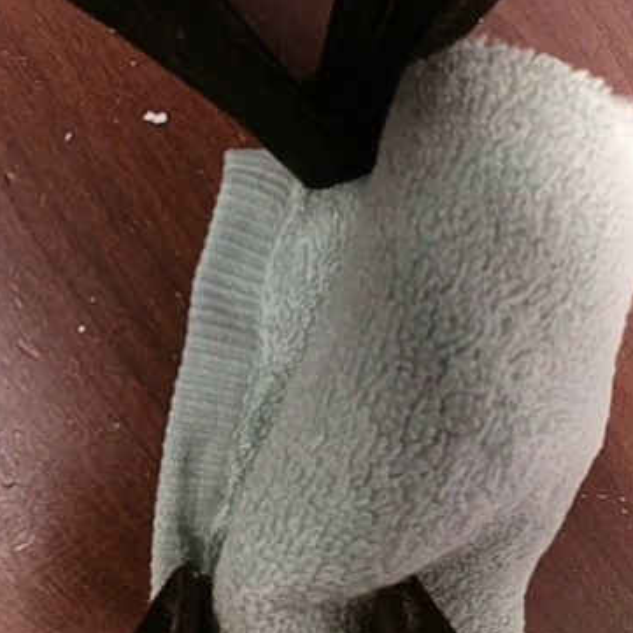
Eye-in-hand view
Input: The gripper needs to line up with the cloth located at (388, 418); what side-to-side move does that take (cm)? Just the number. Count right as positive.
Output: +1.3
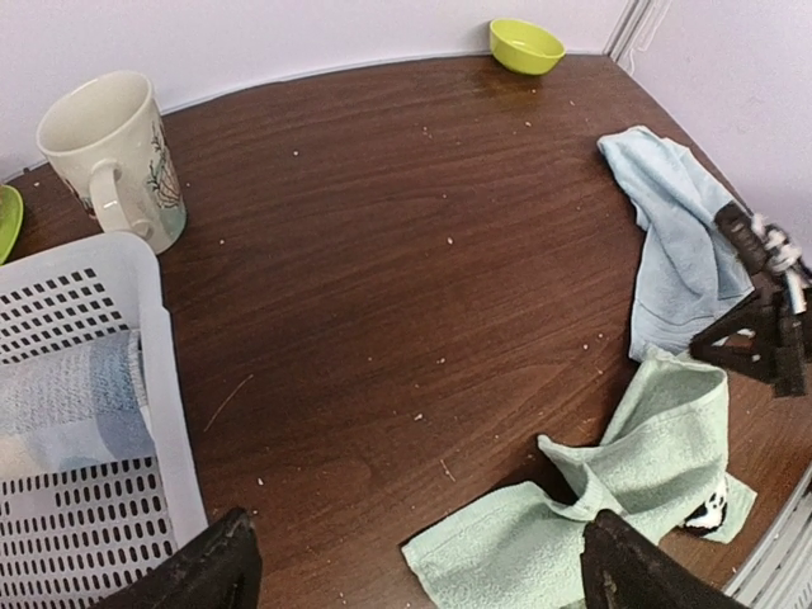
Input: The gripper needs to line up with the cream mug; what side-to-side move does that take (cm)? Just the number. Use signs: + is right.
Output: -19.6
